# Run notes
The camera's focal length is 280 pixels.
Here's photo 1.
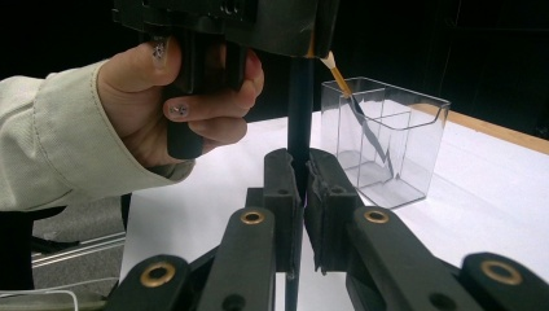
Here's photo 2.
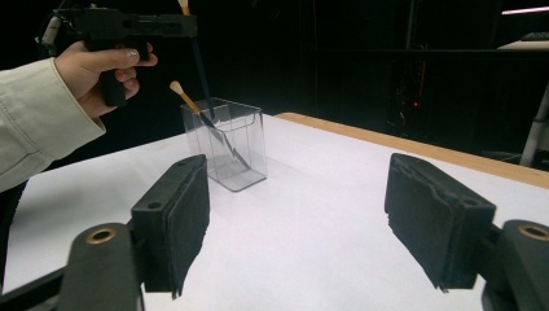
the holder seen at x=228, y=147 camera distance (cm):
35.2
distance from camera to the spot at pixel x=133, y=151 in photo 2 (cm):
54.4
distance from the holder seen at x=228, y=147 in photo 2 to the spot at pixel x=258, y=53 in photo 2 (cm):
123.8
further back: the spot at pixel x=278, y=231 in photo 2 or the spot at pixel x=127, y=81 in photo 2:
spot at pixel x=127, y=81 in photo 2
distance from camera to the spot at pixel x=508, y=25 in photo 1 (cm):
115.7
